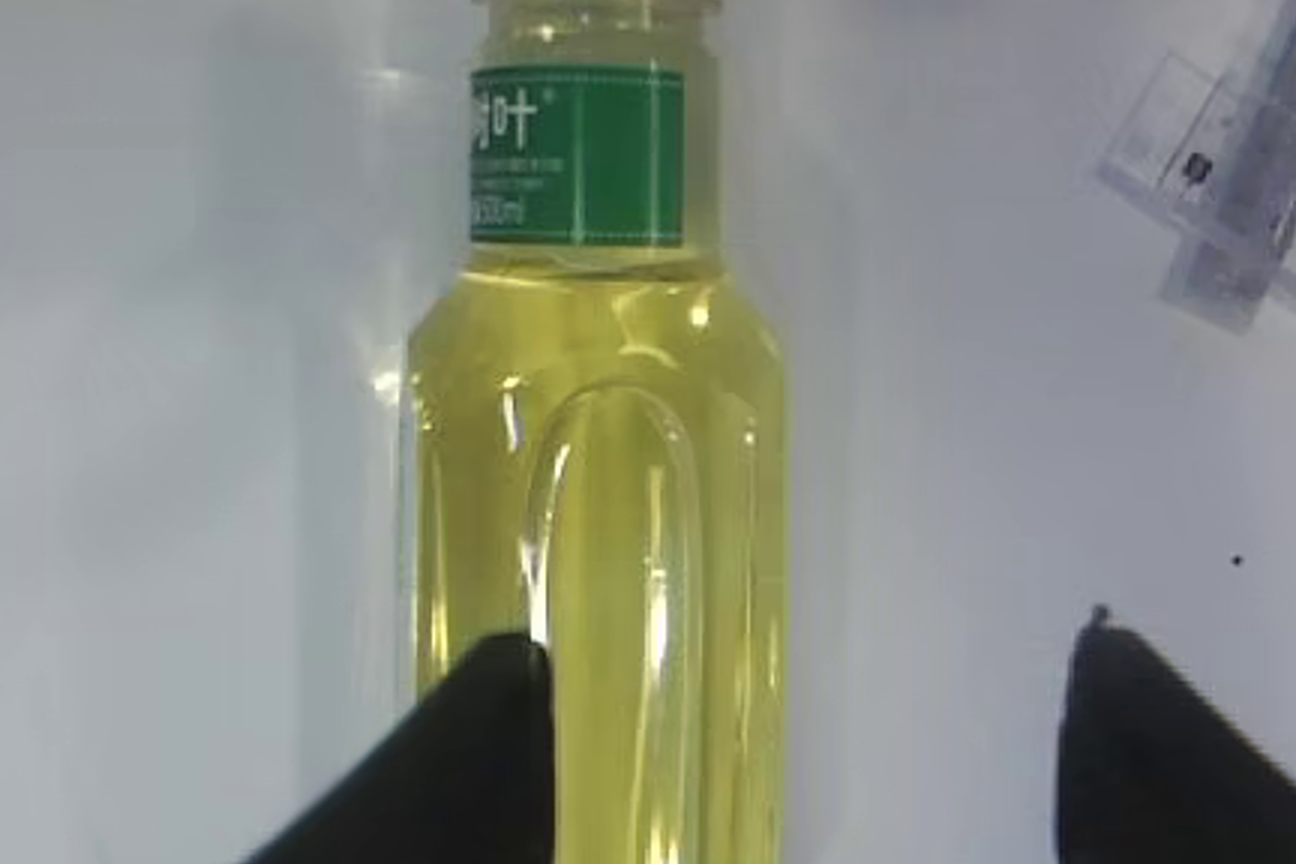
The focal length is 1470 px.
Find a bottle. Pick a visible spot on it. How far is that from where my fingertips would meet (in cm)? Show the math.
Where the fingertips would meet: at (810, 733), depth ~ 12.0 cm
Bottle: at (598, 577), depth ~ 24.3 cm
Ahead = object depth - fingertip depth = 24.3 - 12.0 = 12.3 cm
Right of the fingertips ~ -3.3 cm
Down from the fingertips ~ 0.7 cm
Straight-line distance = sqrt(ahead**2 + right**2 + down**2) = sqrt(12.3**2 + (-3.3)**2 + 0.7**2) = 12.8 cm
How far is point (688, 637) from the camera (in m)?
0.25
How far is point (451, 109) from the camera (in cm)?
26.5
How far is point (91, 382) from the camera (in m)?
0.26
